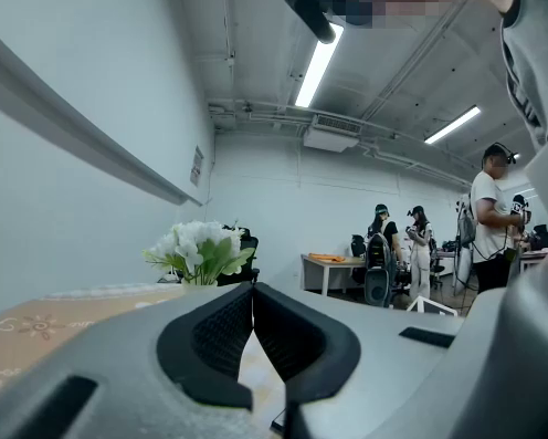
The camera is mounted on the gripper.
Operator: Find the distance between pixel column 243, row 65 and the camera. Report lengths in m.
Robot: Around 1.724 metres
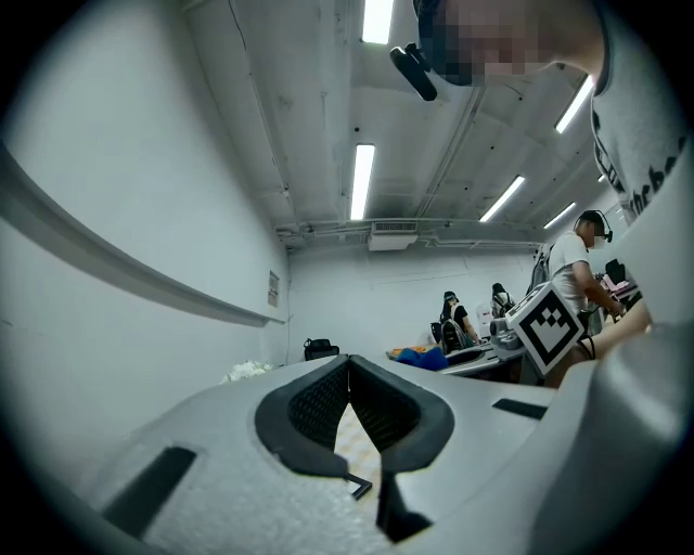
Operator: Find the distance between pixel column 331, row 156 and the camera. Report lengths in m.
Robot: Around 1.938 metres
